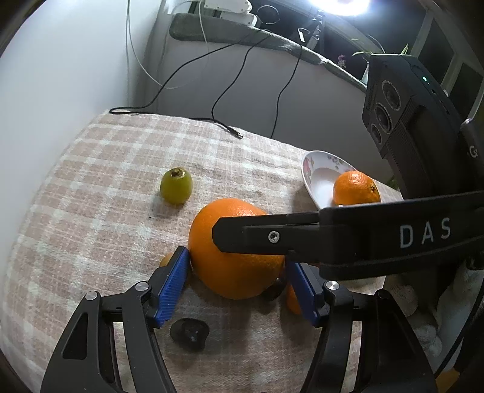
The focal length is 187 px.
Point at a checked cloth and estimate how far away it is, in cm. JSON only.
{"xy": [91, 196], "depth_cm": 14.4}
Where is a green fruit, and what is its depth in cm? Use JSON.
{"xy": [176, 190], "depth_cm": 16.2}
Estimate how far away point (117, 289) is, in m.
0.107
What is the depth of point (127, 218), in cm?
14.6
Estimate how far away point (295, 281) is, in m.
0.093
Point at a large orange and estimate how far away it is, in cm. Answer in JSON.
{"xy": [233, 263], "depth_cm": 10.0}
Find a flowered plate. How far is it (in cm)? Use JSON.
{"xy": [318, 178], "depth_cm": 25.8}
